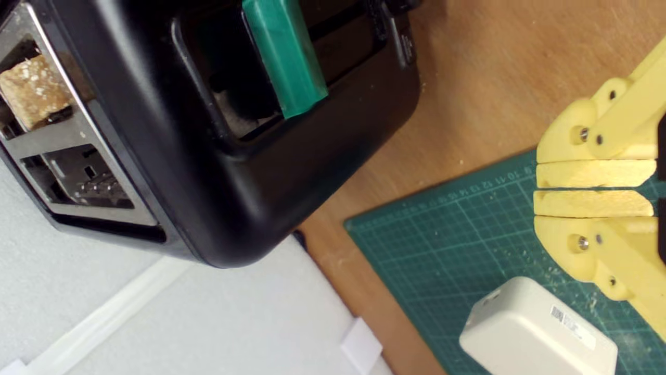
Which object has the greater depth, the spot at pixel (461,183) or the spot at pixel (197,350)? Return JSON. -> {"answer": "spot at pixel (197,350)"}
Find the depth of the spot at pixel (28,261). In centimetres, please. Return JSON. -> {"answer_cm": 46.2}
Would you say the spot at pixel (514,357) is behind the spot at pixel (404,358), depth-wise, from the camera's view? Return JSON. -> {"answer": false}
